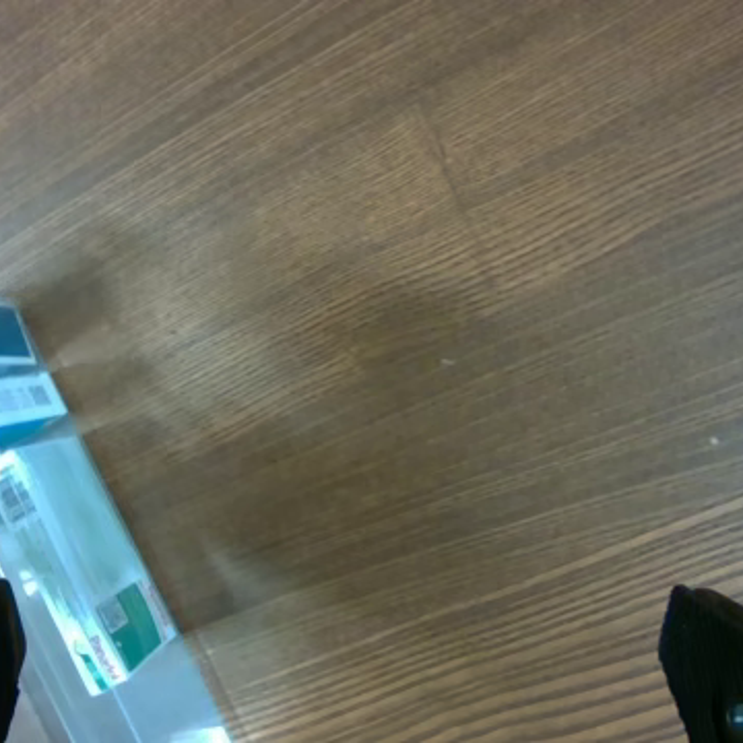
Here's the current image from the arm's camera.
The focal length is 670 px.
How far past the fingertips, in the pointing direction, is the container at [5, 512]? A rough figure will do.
18 cm
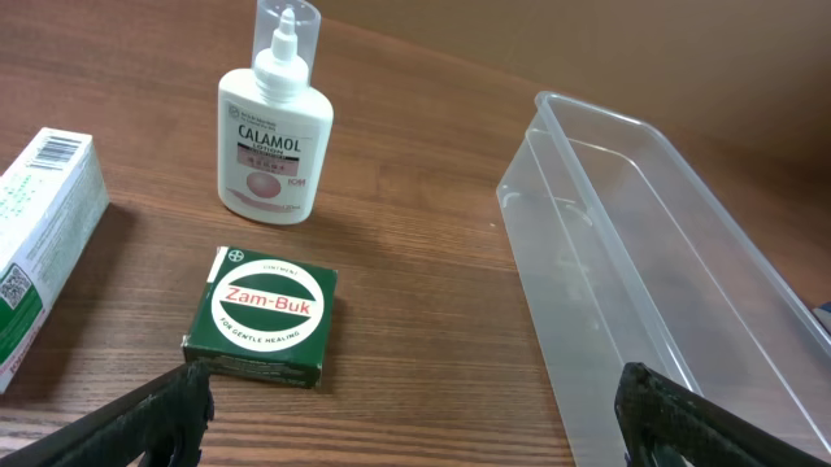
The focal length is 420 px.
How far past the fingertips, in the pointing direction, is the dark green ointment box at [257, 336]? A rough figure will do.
9 cm
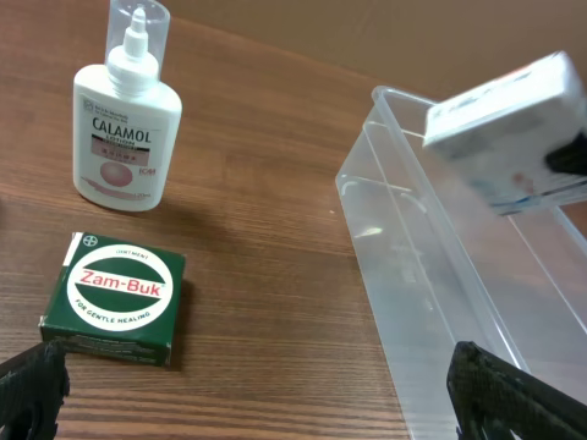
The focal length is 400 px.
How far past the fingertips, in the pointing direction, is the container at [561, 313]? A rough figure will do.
15 cm
